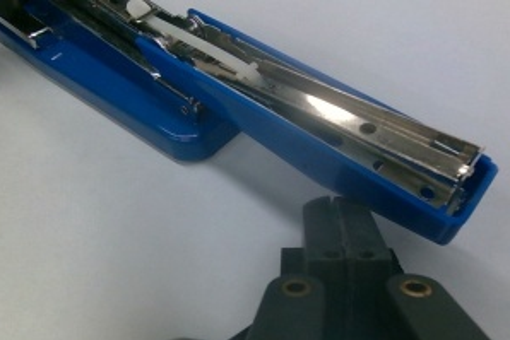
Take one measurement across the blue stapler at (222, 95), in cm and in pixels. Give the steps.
True size: about 4.5 cm
Edges: (191, 160), (250, 38)
Size in the image = sqrt((250 - 191)^2 + (160 - 38)^2) = 136 px
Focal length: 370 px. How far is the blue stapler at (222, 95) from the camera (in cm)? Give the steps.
Depth = focal length * true size / size in the image = 370 * 4.5 / 136 = 12.2 cm
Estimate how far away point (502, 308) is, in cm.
10.9
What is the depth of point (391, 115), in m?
0.097
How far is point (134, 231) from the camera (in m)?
0.118
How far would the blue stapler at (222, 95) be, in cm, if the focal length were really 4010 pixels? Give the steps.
Depth = focal length * true size / size in the image = 4010 * 4.5 / 136 = 132.7 cm
